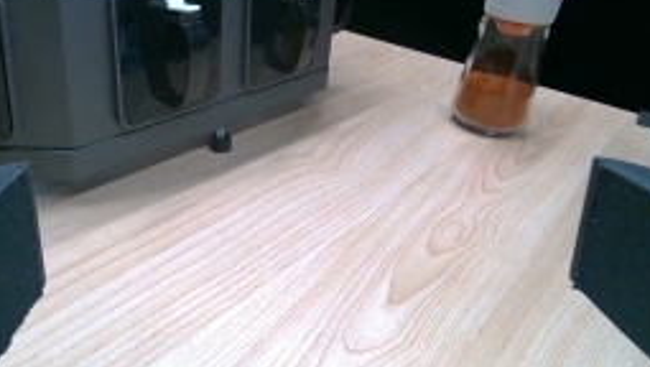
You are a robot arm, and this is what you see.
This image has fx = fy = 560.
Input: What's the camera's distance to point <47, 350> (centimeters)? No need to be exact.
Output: 23 centimeters
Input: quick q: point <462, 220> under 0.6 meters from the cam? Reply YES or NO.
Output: YES
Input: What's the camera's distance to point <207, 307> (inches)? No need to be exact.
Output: 11 inches
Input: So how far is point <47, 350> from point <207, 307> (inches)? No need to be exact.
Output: 3 inches
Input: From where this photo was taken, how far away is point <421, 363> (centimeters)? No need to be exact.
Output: 28 centimeters
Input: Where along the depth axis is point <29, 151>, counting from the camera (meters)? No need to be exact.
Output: 0.32 meters
